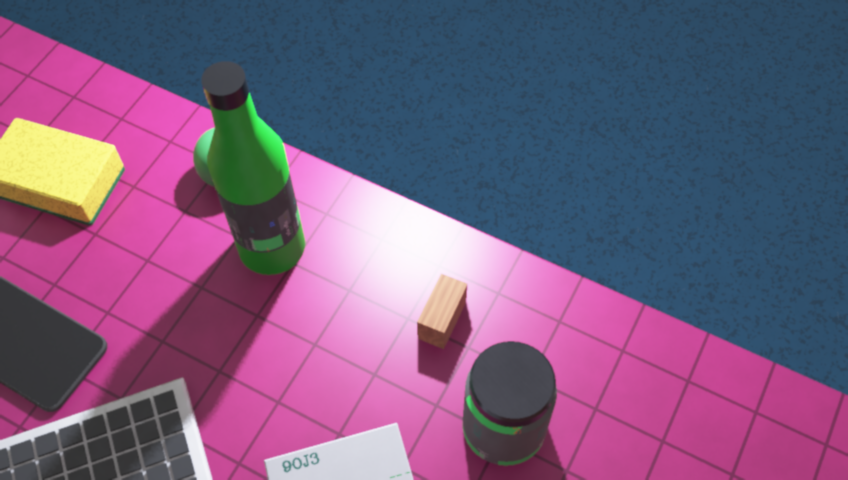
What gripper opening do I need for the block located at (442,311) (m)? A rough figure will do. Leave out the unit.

0.03

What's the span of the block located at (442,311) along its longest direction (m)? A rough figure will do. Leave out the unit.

0.06

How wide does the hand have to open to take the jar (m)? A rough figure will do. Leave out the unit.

0.07

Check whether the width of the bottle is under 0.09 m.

yes

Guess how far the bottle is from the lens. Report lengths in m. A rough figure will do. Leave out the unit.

0.72

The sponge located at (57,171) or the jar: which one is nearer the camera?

jar

